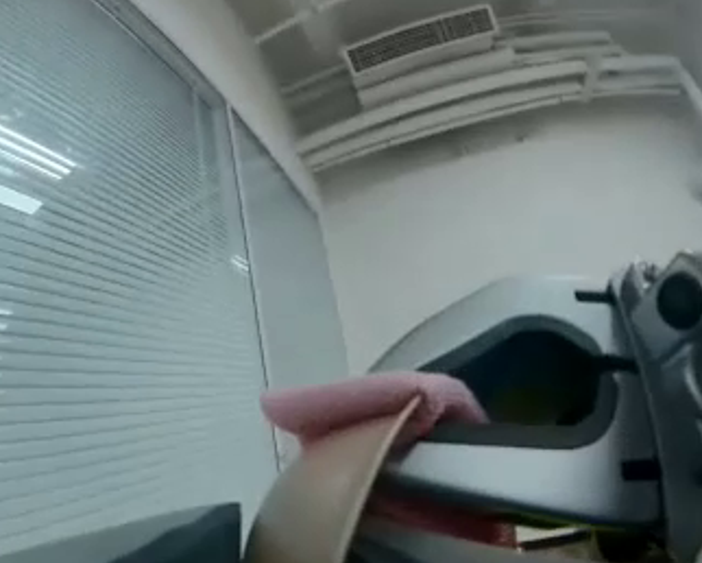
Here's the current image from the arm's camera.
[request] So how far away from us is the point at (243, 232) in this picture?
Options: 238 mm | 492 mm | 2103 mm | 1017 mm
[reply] 1017 mm
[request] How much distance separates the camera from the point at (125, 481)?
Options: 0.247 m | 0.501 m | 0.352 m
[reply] 0.352 m
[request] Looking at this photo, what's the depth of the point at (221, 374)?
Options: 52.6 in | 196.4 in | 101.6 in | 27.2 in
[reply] 27.2 in
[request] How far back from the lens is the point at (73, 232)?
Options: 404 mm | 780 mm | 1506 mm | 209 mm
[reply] 404 mm
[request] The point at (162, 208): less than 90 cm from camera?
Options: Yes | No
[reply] Yes
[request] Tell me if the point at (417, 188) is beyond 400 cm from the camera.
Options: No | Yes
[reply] No
